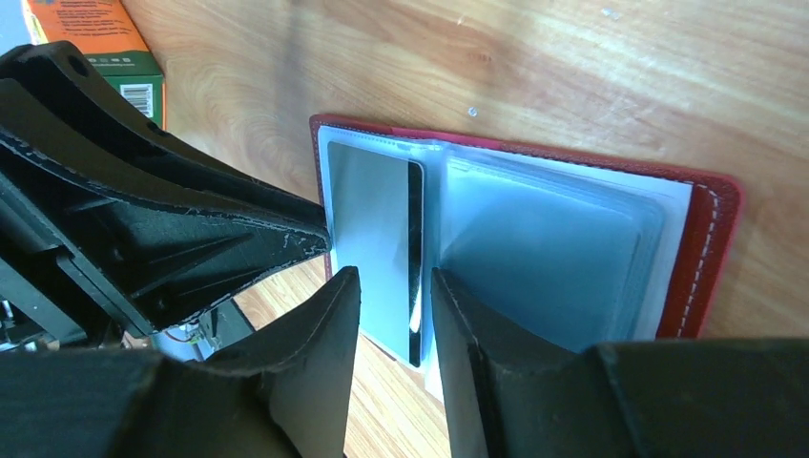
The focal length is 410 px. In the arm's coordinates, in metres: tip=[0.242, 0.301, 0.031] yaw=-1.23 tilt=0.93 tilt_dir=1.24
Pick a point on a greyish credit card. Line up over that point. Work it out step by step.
Greyish credit card: pixel (367, 229)
Where the gripper would land: (406, 266)
Gap right in the picture ~ -0.023 m
Gap up in the picture ~ 0.009 m
Picture right, in the arm's axes = (cos(yaw), sin(yaw)) = (cos(-1.23), sin(-1.23)) = (0.334, -0.942)
Picture up, in the arm's axes = (-sin(yaw), cos(yaw)) = (0.942, 0.334)
Move = gap right * picture right + gap up * picture up = -0.023 * (0.334, -0.942) + 0.009 * (0.942, 0.334) = (0.001, 0.025) m
Goal = tip + move = (0.242, 0.301) + (0.001, 0.025) = (0.243, 0.326) m
Length of the move = sqrt(0.001**2 + 0.025**2) = 0.025 m
Already lined up (within 0.02 m)? 0.025 >= 0.02, so no
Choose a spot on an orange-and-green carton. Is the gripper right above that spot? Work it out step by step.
Orange-and-green carton: pixel (105, 38)
Where the gripper would land: (406, 266)
Gap right in the picture ~ -0.322 m
Gap up in the picture ~ 0.100 m
Picture right, in the arm's axes = (cos(yaw), sin(yaw)) = (cos(-1.23), sin(-1.23)) = (0.334, -0.942)
Picture up, in the arm's axes = (-sin(yaw), cos(yaw)) = (0.942, 0.334)
Move = gap right * picture right + gap up * picture up = -0.322 * (0.334, -0.942) + 0.100 * (0.942, 0.334) = (-0.013, 0.337) m
Goal = tip + move = (0.242, 0.301) + (-0.013, 0.337) = (0.229, 0.638) m
Length of the move = sqrt((-0.013)**2 + 0.337**2) = 0.337 m
Lined up (within 0.02 m)? 0.337 >= 0.02, so no
